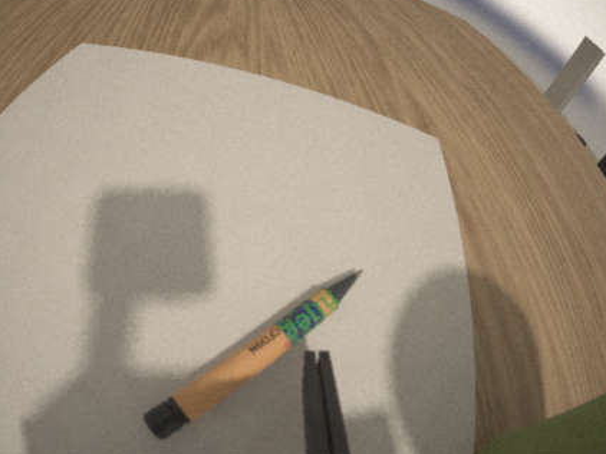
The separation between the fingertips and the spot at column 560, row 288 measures 182 millimetres.
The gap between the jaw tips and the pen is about 21 millimetres.
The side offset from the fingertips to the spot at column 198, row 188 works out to 44 millimetres left.
